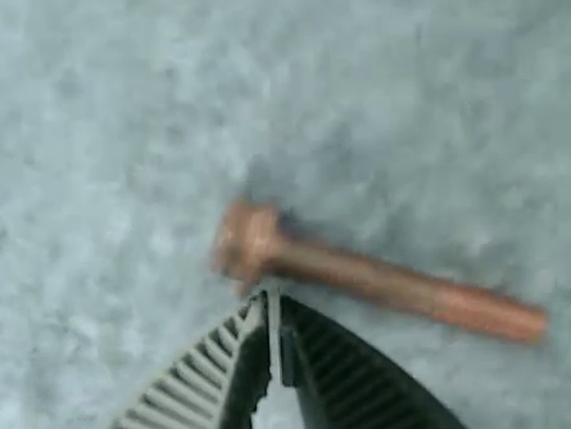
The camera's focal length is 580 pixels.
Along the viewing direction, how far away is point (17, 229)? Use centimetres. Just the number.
12.7

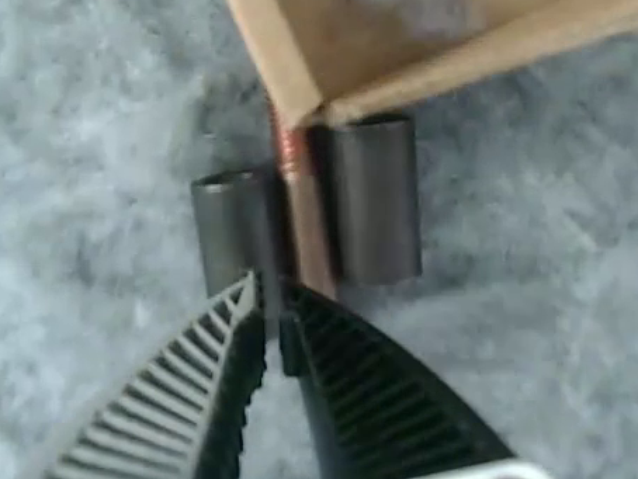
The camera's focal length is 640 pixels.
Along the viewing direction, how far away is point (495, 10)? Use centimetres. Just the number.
11.8

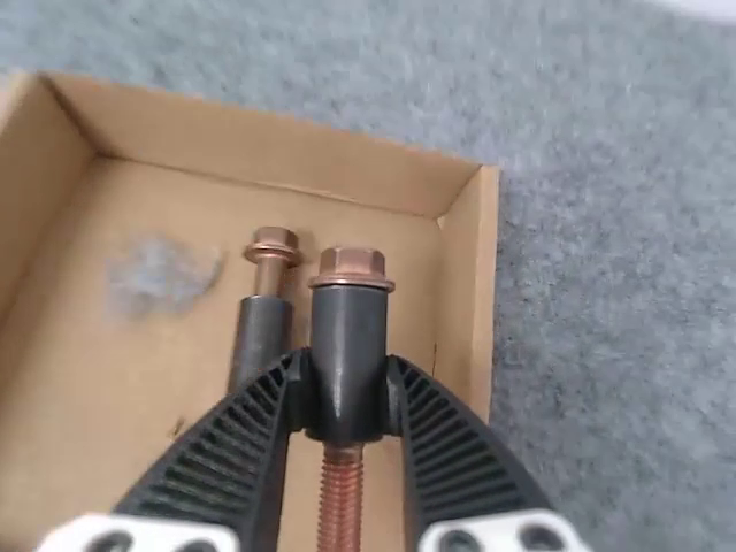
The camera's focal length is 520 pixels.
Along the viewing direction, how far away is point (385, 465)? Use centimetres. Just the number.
21.1

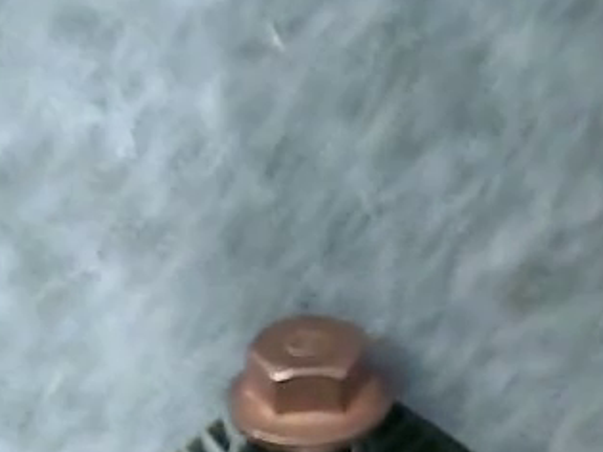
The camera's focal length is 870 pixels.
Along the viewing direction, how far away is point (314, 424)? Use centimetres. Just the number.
10.7

